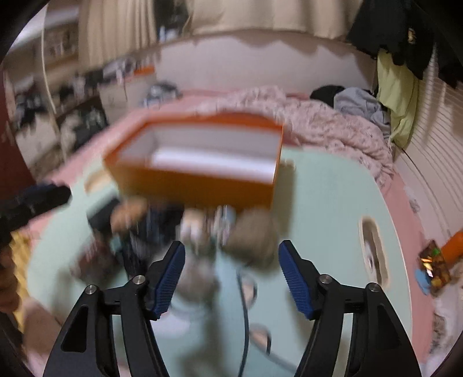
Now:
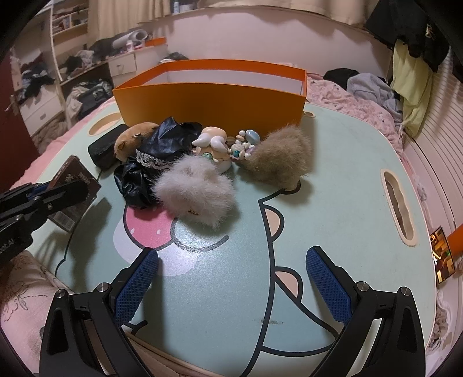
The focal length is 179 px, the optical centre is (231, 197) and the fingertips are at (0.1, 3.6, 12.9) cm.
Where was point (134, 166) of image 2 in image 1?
[130, 251]
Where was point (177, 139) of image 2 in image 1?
[162, 227]
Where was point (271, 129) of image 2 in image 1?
[246, 206]
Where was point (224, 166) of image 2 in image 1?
[205, 249]
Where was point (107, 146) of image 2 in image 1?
[104, 221]
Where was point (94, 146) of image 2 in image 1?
[92, 217]
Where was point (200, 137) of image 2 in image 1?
[182, 229]
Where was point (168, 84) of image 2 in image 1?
[153, 166]
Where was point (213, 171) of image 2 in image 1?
[194, 265]
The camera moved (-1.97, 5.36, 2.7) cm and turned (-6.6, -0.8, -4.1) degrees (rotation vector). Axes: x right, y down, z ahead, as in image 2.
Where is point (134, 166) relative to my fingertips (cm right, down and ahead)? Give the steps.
In image 1: (130, 251)
Lens distortion: too large to triangulate
Depth by eye ≈ 12.7 cm
Right of the camera ≈ -7.7 cm
Down from the camera ≈ -2.5 cm
From the fingertips = (right, down, depth) - fingertips = (-7.7, -2.5, 12.7) - (0.1, 3.6, 12.9) = (-7.8, -6.1, -0.2) cm
Between the fingers? no
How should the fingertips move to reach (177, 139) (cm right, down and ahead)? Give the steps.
In image 1: (162, 227)
Lens distortion: too large to triangulate
Depth by eye ≈ 12.6 cm
Right of the camera ≈ -4.1 cm
Down from the camera ≈ -4.4 cm
From the fingertips = (right, down, depth) - fingertips = (-4.1, -4.4, 12.6) - (0.1, 3.6, 12.9) = (-4.2, -8.0, -0.3) cm
Between the fingers? no
